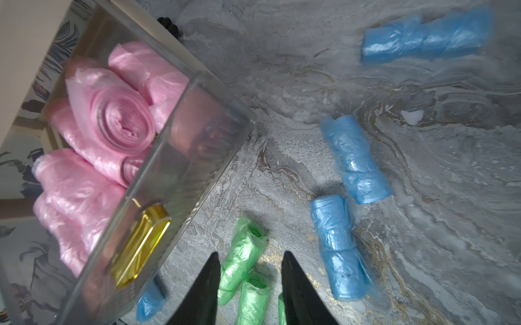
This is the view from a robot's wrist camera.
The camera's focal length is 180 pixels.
- For someone facing the lens head-on, which arm, right or left, would have to reach across their body to touch the blue roll at (366, 183)?
- right
- Relative to the blue roll at (366, 183), does the pink roll at (113, 116) belong to the foreground or the background of the shot?
- the foreground
- Which should a helper touch first if told to work through the objects from right to left in this photo, the blue roll at (366, 183) or the pink roll at (113, 116)?
- the blue roll
- Would the pink roll at (113, 116) lead if the blue roll at (366, 183) and the pink roll at (113, 116) got reeled in toward the camera together?
- yes
